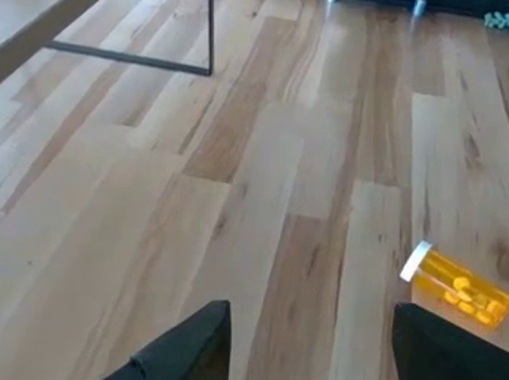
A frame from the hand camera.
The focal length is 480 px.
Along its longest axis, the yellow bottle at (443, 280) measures 6 centimeters.
